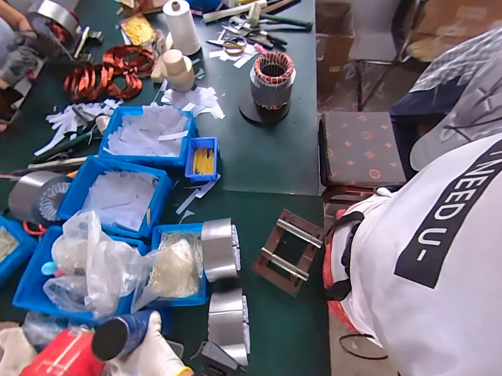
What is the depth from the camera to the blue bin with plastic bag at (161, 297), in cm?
55.2
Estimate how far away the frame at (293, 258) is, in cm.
59.9
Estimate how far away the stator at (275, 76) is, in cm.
75.7
